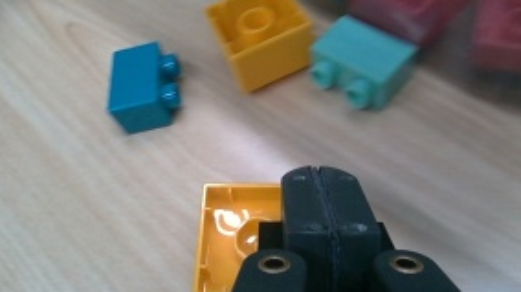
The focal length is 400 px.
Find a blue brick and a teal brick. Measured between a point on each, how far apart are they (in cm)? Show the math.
Blue brick: at (138, 89), depth: about 14.8 cm
Teal brick: at (358, 57), depth: about 13.8 cm
Difference in the image plane: about 8.0 cm
Depth difference = 14.8 - 13.8 = 1.0 cm
Straight-line distance = sqrt(difference in the image plane^2 + depth difference^2) = sqrt(8.0^2 + 1.0^2) = 8.1 cm
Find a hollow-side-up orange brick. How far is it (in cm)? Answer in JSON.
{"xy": [219, 235], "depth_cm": 10.8}
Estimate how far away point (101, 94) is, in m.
0.171
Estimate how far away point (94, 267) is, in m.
0.133
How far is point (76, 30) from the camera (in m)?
0.196
